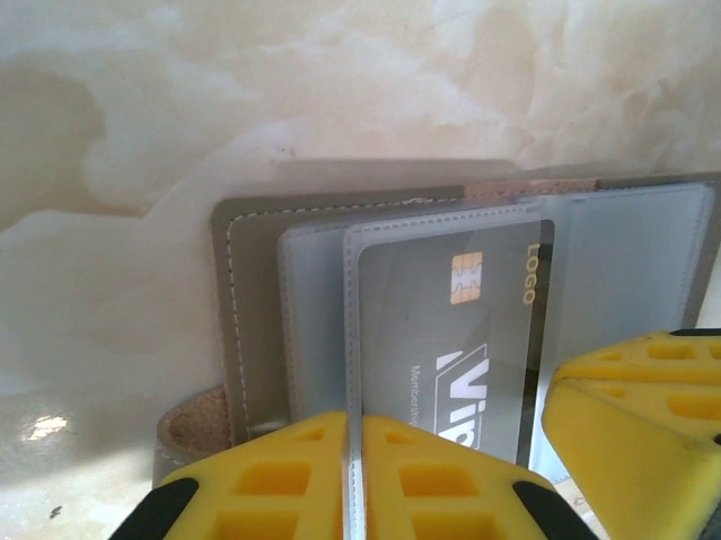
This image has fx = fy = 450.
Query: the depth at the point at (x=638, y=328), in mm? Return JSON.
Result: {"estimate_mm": 142}
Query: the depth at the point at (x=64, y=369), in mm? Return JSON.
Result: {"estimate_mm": 84}
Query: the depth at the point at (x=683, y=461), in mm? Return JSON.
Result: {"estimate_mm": 80}
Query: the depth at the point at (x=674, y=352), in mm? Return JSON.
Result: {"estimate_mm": 115}
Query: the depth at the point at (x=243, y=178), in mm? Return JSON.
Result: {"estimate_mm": 89}
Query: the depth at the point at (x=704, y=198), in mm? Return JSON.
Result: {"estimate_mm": 145}
